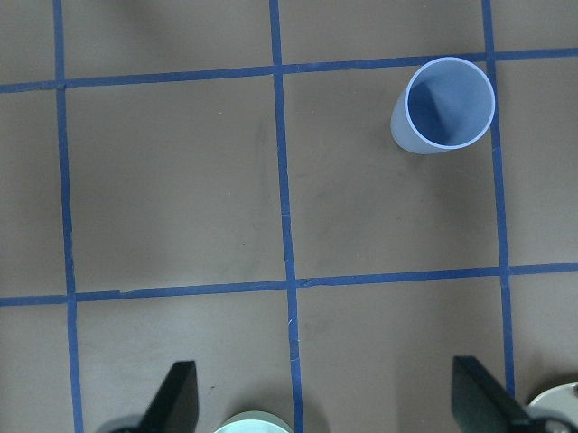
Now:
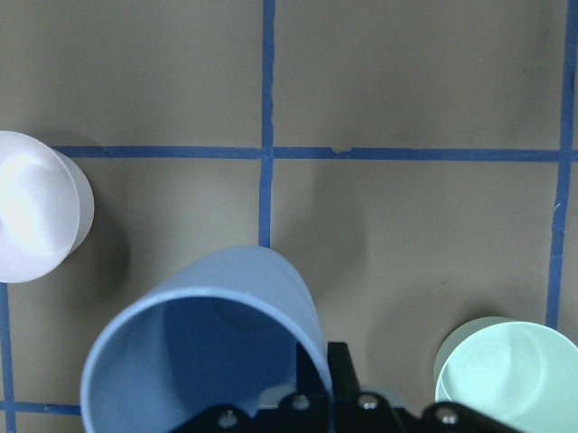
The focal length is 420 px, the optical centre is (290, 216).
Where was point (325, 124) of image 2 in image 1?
[113, 274]
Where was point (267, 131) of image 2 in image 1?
[70, 281]
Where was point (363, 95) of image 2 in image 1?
[139, 250]
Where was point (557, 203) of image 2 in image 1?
[290, 319]
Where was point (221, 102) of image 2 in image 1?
[34, 262]
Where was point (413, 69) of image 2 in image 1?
[174, 229]
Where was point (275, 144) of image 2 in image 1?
[76, 291]
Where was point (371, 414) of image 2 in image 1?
on the gripper
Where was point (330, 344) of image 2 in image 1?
on the gripper
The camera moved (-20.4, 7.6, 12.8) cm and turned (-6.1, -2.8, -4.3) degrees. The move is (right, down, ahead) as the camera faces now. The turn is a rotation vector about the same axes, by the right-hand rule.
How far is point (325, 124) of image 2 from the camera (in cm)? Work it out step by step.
Same point in image 1: (113, 274)
Lens distortion: small
Without the rotation = (113, 274) rotated by (6.1, 2.8, 4.3) degrees = (136, 216)
Parallax in x = 136 - 325 = -189 px
Pixels from centre = 136 - 290 = -154 px
Depth = (focal length * move right - pixels from centre * move ahead) / parallax = (420 * (-20.4) - (-154) * 12.8) / (-189) = (-8568 - (-1971.2)) / (-189) = -6596.8 / (-189) = 34.9 cm
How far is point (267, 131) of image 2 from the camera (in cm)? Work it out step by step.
Same point in image 1: (70, 281)
Lens distortion: small
Without the rotation = (70, 281) rotated by (6.1, 2.8, 4.3) degrees = (95, 220)
Parallax in x = 95 - 267 = -172 px
Pixels from centre = 95 - 290 = -195 px
Depth = (focal length * move right - pixels from centre * move ahead) / parallax = (420 * (-20.4) - (-195) * 12.8) / (-172) = (-8568 - (-2496)) / (-172) = -6072 / (-172) = 35.3 cm
